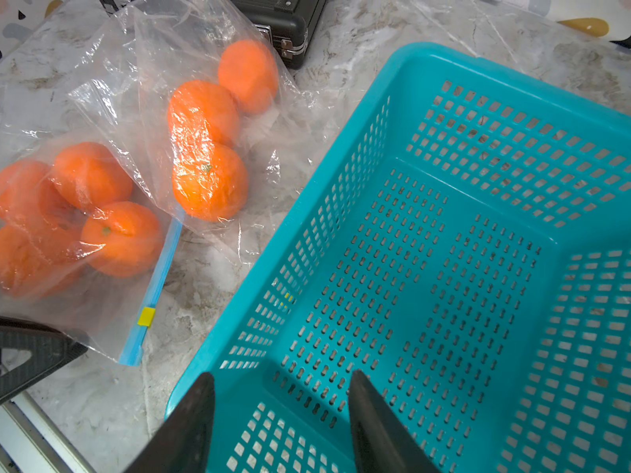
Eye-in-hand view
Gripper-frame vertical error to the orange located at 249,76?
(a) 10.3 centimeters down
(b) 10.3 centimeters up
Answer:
(b)
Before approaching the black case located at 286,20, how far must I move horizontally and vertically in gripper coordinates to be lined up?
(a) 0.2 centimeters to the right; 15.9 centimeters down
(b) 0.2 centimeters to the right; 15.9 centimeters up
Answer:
(b)
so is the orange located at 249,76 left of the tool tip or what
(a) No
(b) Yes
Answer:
(b)
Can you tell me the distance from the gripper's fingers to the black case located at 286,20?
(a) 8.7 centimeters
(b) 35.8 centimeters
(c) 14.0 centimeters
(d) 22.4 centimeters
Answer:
(b)
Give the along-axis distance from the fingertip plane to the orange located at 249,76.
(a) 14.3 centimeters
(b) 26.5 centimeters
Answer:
(b)
